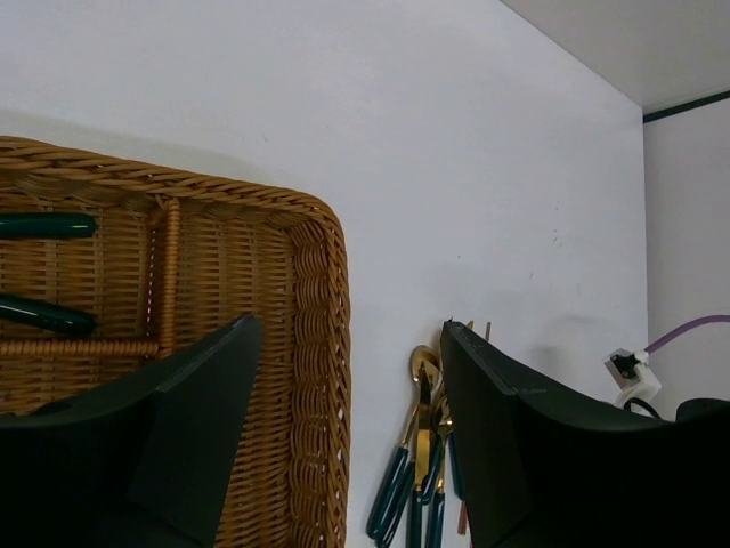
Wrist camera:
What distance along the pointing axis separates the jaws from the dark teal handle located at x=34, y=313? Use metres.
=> 0.061 meters.
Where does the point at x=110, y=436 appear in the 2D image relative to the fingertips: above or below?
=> In the 2D image, the point at x=110, y=436 is below the fingertips.
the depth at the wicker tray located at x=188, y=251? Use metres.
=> 0.318 meters.
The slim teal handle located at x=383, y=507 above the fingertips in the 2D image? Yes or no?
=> No.
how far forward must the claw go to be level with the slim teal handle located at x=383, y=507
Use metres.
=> The slim teal handle located at x=383, y=507: 0.014 meters.
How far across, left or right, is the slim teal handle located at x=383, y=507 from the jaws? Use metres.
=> Roughly 0.023 meters to the right for the slim teal handle located at x=383, y=507.
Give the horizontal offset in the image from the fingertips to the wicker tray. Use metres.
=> About 0.121 meters to the left, I think.
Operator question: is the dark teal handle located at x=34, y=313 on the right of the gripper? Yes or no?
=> No
